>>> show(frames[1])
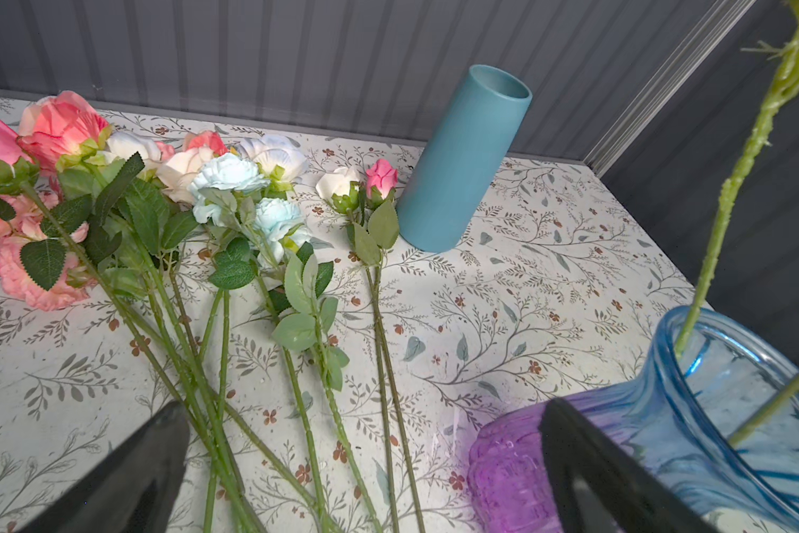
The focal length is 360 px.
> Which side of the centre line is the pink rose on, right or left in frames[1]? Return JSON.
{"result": "left"}
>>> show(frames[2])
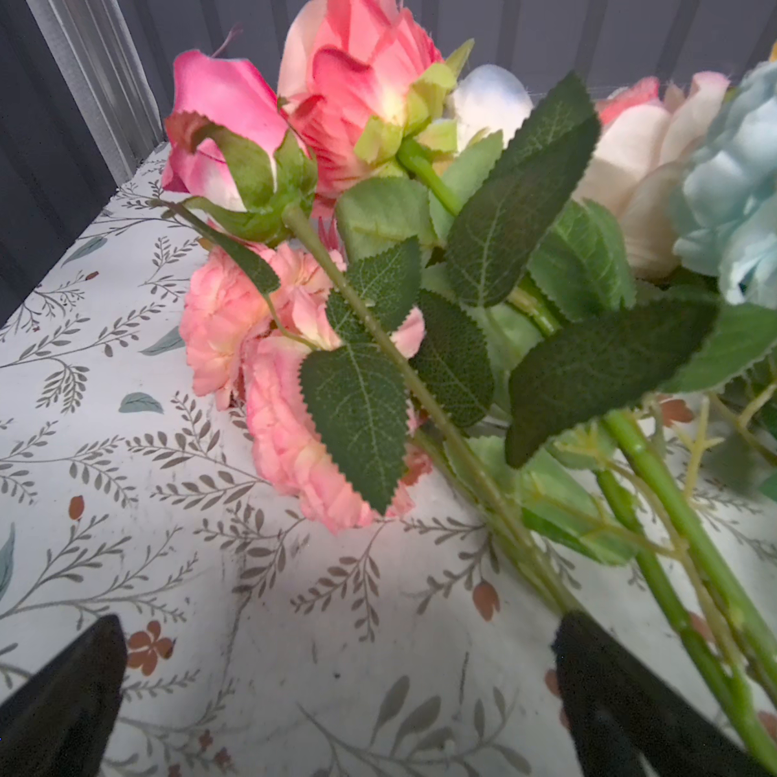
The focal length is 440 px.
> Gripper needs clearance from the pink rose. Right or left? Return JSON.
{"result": "left"}
